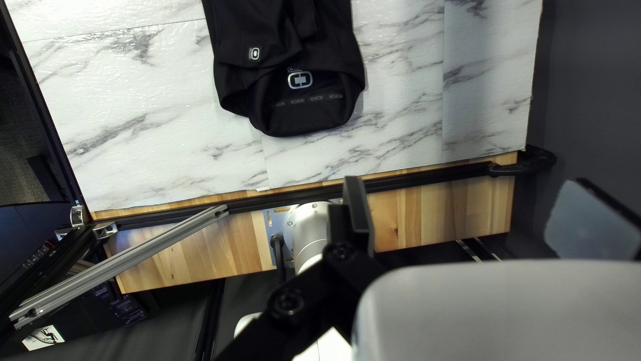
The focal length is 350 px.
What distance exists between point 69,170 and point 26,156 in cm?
113.5

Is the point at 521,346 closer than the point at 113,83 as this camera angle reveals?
Yes

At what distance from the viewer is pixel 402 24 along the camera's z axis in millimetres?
532

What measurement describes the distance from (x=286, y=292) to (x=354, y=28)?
0.509 m

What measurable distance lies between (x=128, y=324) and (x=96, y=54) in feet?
2.283

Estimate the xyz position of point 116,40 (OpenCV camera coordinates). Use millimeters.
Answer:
(-281, -201, 504)

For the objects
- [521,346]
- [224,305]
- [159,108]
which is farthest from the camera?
[224,305]

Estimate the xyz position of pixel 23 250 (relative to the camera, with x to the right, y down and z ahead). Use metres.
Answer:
(-0.656, 0.155, 0.798)

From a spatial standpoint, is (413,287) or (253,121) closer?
(413,287)

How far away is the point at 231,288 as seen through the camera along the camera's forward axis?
1178 mm

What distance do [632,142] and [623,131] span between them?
0.020m

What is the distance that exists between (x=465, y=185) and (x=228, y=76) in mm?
456

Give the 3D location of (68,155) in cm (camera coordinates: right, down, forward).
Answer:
(-38.7, -4.1, 55.8)

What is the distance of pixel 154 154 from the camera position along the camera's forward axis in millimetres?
569

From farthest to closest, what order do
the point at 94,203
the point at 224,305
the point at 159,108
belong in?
the point at 224,305 > the point at 94,203 > the point at 159,108

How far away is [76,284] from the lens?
1.421 feet

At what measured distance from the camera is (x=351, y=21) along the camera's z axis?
0.515m

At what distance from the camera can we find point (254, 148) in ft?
1.908

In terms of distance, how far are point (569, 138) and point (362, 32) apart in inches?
15.06

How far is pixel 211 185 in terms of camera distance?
59.9 cm

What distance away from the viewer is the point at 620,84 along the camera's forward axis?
0.484 m

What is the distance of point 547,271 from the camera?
0.247 feet

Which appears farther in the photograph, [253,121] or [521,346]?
[253,121]
